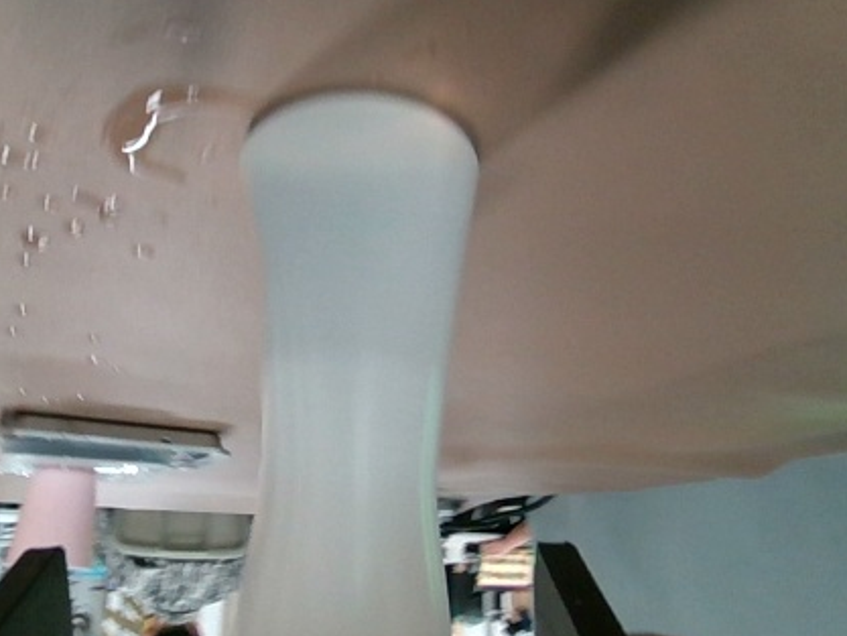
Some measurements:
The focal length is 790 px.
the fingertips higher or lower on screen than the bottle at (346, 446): lower
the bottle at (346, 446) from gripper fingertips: 0.029 meters
